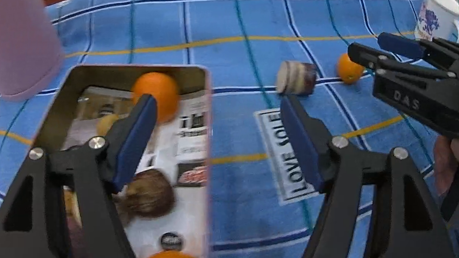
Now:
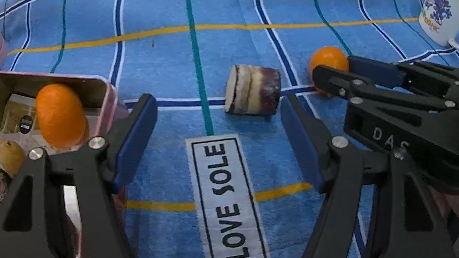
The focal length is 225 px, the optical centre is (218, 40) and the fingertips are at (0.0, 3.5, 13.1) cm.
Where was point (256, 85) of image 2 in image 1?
[301, 72]
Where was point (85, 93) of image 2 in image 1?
[181, 81]
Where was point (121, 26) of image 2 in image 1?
[188, 35]
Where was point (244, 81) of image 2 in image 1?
[293, 69]
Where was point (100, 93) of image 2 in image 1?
[195, 80]
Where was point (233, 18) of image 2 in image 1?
[273, 32]
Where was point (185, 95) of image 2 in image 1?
[247, 84]
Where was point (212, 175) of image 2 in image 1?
[276, 133]
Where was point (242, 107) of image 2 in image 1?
[292, 87]
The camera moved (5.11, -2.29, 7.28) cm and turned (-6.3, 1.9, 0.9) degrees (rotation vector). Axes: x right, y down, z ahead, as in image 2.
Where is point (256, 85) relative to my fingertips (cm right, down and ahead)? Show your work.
In image 1: (301, 72)
Lens distortion: small
Without the rotation = (301, 72) rotated by (6.3, -1.9, -0.9) degrees = (292, 46)
Disparity in y = 46 - 85 = -39 px
Pixels from centre = 46 - 40 = 6 px
Depth = (focal length * move down - pixels from centre * move ahead) / disparity = (225 * (-2.29) - 6 * 7.28) / (-39) = (-515.25 - 43.68) / (-39) = -558.93 / (-39) = 14.3 cm
Right of the camera ~ 2.5 cm
Down from the camera ~ 3.0 cm
Offset = (right, down, depth) - fingertips = (2.5, 3.0, 14.3) - (0.0, 3.5, 13.1) = (2.5, -0.5, 1.2) cm
If I closed now, would that point be between the fingertips? maybe
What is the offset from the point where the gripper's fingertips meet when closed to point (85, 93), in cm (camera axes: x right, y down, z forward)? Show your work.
In image 1: (181, 81)
Lens distortion: too large to triangulate
Depth by eye ~ 14.2 cm
Right of the camera ~ -9.8 cm
Down from the camera ~ 4.0 cm
Offset = (right, down, depth) - fingertips = (-9.8, 4.0, 14.2) - (0.0, 3.5, 13.1) = (-9.8, 0.5, 1.1) cm
If I closed now, would that point be between the fingertips? no
